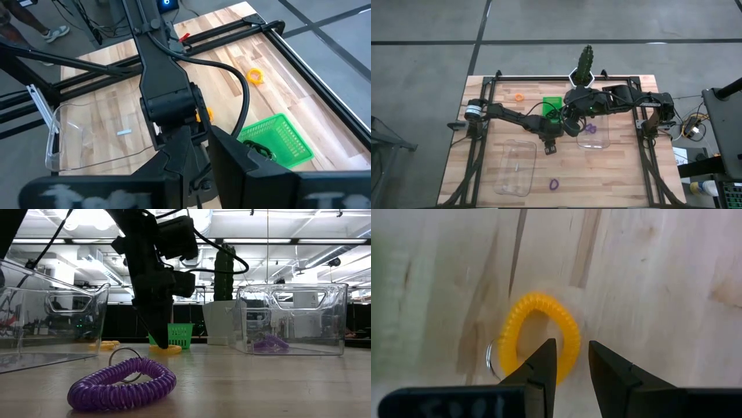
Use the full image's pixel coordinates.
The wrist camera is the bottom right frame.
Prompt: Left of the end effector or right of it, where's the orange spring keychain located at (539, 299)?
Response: The answer is left.

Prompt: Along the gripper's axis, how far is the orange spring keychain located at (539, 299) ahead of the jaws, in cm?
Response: Roughly 1.1 cm.

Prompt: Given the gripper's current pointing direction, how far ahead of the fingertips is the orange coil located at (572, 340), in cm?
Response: Close to 0.6 cm.

